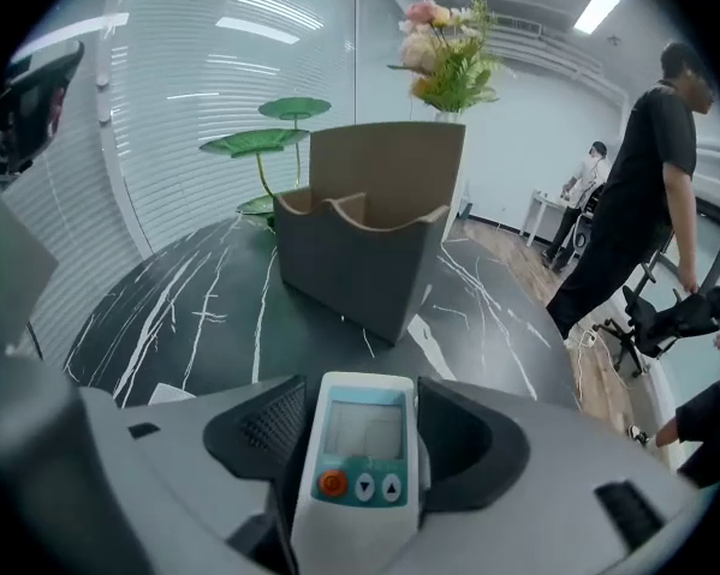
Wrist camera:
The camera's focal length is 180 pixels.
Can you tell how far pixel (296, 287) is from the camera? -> Close to 20.4 centimeters.
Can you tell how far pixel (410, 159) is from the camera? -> Close to 12.8 centimeters.
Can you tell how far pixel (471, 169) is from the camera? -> Close to 236.3 centimeters.
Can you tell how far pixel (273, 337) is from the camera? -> Close to 15.1 centimeters.
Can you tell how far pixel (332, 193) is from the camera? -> Close to 18.5 centimeters.
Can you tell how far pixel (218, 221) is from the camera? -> Close to 49.8 centimeters.
